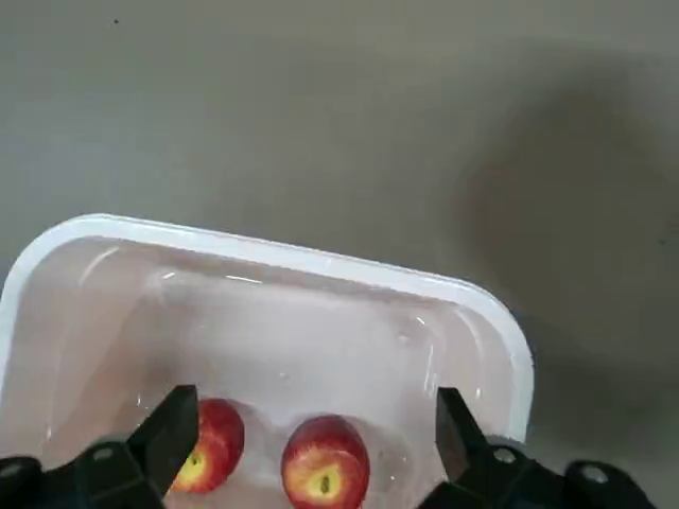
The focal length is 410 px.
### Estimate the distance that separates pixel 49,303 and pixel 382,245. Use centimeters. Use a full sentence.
Measured in 3D, the distance from pixel 49,303 to pixel 382,245 is 26.4cm.

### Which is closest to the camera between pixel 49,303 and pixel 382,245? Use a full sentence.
For pixel 49,303 versus pixel 382,245, closer to the camera is pixel 49,303.

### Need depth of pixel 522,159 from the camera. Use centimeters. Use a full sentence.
In camera coordinates, pixel 522,159 has a depth of 38.9cm.

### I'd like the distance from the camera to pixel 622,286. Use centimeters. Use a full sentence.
Looking through the camera, pixel 622,286 is about 38.5cm away.

